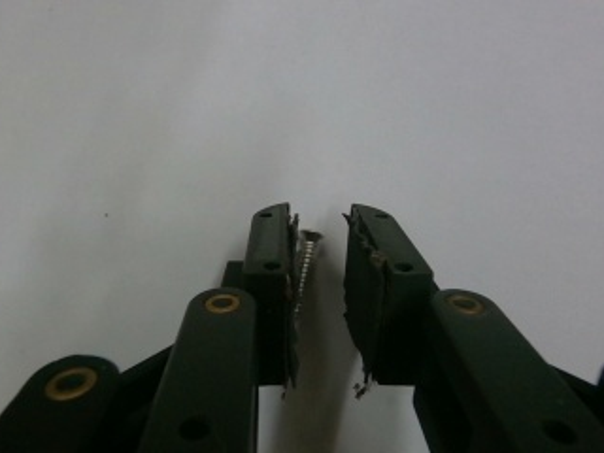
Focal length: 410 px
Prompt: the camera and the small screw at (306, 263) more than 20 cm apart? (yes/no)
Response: No.

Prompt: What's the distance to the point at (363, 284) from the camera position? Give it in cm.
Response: I'd estimate 8.3 cm.

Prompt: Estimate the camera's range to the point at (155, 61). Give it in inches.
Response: The depth is 5.3 in.

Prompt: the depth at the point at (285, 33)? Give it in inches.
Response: Maybe 5.7 in.

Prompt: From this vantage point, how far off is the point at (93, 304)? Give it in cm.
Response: Maybe 10.6 cm.

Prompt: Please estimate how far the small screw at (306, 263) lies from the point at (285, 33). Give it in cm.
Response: Roughly 8.7 cm in a straight line.

